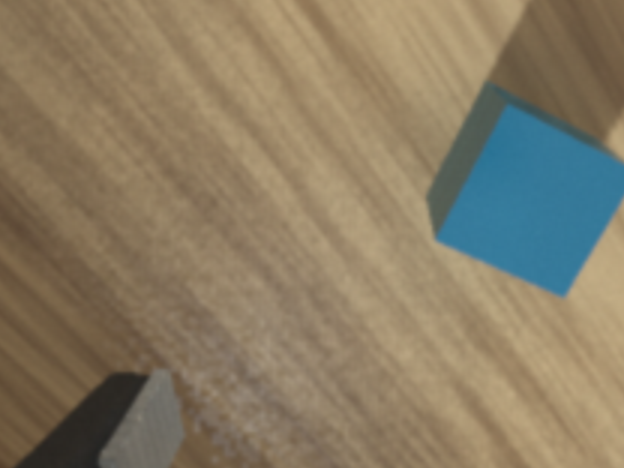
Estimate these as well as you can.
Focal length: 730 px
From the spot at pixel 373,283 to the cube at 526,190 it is seven centimetres.
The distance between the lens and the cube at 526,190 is seventeen centimetres.
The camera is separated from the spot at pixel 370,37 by twenty centimetres.
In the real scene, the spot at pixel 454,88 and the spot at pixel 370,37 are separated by three centimetres, point to point.
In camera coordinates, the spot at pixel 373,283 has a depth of twenty-two centimetres.
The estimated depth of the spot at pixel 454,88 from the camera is twenty centimetres.
